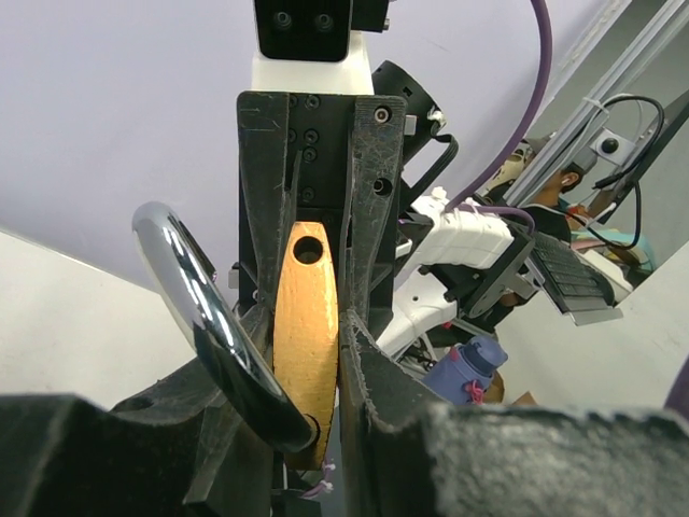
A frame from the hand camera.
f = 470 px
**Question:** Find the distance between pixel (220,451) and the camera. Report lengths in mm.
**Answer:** 71

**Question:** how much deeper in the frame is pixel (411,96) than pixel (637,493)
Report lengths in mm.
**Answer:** 253

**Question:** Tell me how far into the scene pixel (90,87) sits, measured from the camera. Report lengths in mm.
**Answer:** 618

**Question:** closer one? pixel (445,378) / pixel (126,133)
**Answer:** pixel (126,133)

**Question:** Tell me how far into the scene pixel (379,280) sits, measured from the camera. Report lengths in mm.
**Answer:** 217

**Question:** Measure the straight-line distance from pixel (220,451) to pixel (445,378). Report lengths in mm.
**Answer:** 861

